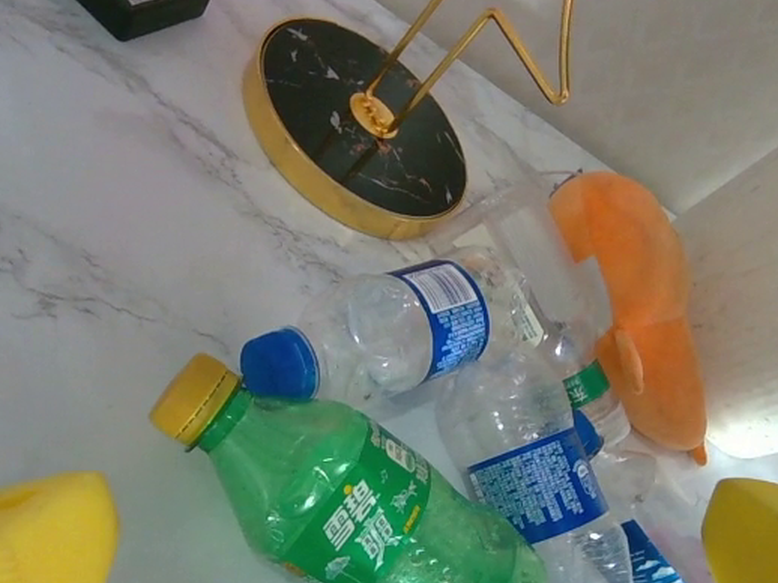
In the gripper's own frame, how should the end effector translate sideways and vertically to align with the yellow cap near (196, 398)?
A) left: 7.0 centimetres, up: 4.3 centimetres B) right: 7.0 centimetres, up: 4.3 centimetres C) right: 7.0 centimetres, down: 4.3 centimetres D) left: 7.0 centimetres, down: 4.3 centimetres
D)

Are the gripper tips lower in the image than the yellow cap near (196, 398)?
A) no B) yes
B)

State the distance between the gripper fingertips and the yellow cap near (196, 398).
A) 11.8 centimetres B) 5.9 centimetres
A)

